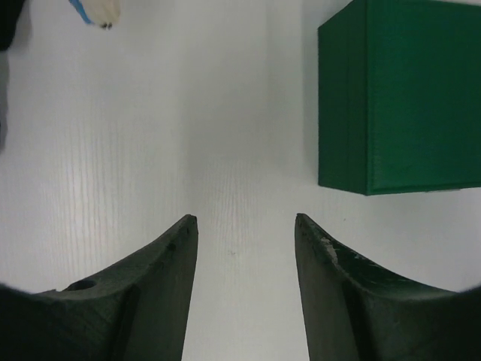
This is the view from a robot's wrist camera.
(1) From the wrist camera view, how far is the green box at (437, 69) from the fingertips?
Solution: About 0.247 m.
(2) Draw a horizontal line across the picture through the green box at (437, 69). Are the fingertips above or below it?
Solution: Below.
